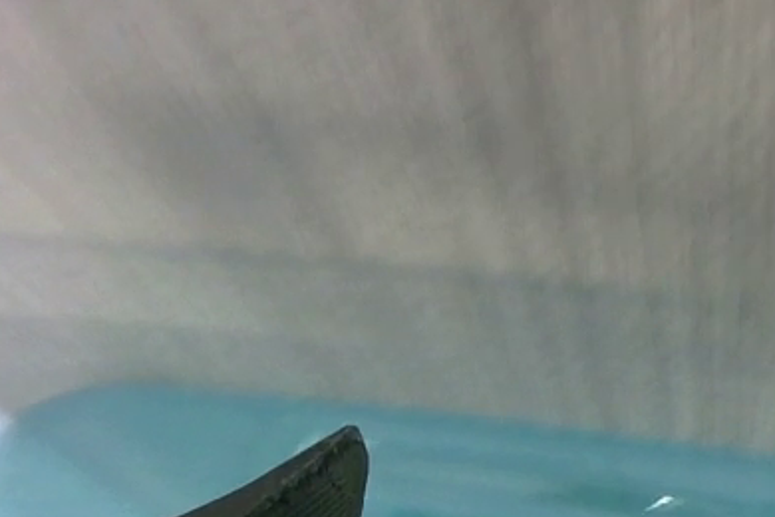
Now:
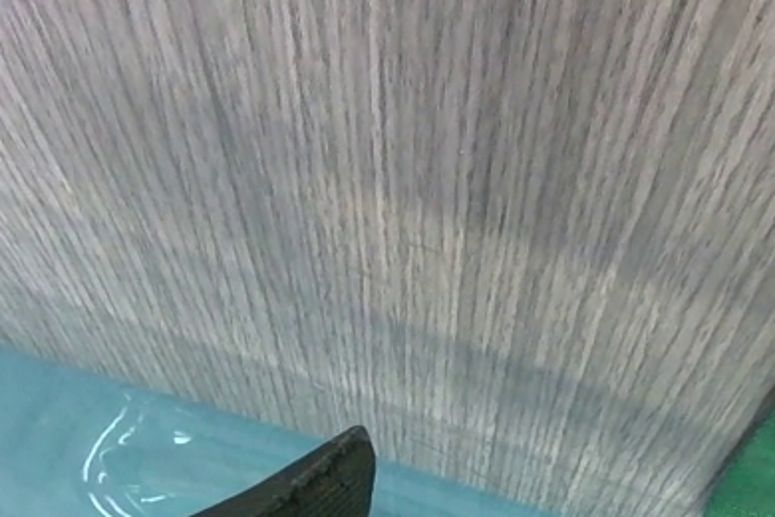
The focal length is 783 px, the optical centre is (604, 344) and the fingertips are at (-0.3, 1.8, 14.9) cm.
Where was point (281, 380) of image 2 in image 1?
[394, 360]
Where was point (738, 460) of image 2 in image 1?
out of view
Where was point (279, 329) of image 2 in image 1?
[372, 307]
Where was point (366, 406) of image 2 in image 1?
[472, 368]
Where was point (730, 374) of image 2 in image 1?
[773, 239]
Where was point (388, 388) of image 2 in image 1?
[481, 344]
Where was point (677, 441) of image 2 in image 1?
[758, 329]
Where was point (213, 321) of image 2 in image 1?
[319, 315]
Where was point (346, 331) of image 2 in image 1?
[425, 293]
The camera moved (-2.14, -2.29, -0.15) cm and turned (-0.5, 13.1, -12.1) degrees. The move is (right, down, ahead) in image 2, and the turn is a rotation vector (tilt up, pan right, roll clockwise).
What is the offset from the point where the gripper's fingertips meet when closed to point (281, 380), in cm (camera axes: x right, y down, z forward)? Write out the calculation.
Match in image 1: (394, 360)
Lens distortion: small
Corrected for the turn = (394, 360) rotated by (0.5, -13.1, 12.1) degrees = (189, 286)
Shift in y = 286 - 380 = -94 px
Pixels from centre = 286 - 344 = -58 px
Depth = (focal length · move down - pixels from centre · move ahead) / shift = (783 · (-2.29) - (-58) · (-0.15)) / (-94) = (-1793.07 - 8.7) / (-94) = -1801.77 / (-94) = 19.2 cm
Right of the camera = (x - centre x) · depth / focal length = (281 - 604) · 19.2 / 783 = -7.9 cm
Down from the camera = (y - centre y) · depth / focal length = (380 - 344) · 19.2 / 783 = 0.9 cm
From the fingertips = (right, down, depth) - fingertips = (-7.9, 0.9, 19.2) - (-0.3, 1.8, 14.9) = (-7.6, -0.9, 4.3) cm
If I closed now, would that point be between the fingertips? no
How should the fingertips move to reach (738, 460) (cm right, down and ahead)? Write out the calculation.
Match in image 1: out of view, so can't triangulate
Depth by eye ≈ 16.9 cm
Right of the camera = (x - centre x) · depth / focal length = (738 - 604) · 16.9 / 783 = 2.9 cm
Down from the camera = (y - centre y) · depth / focal length = (460 - 344) · 16.9 / 783 = 2.5 cm
From the fingertips = (right, down, depth) - fingertips = (2.9, 2.5, 16.9) - (-0.3, 1.8, 14.9) = (3.2, 0.7, 2.0) cm
If I closed now, would that point be between the fingertips? no
